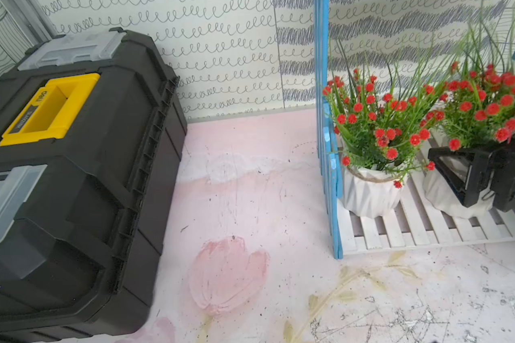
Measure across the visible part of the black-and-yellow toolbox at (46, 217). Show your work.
Actual size ≈ 39.2 cm
Endpoints: (46, 42), (46, 340)
Size in the image = 340 - 42 = 298 px
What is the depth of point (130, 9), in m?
0.45
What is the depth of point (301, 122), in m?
0.55
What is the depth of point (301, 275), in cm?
36.0
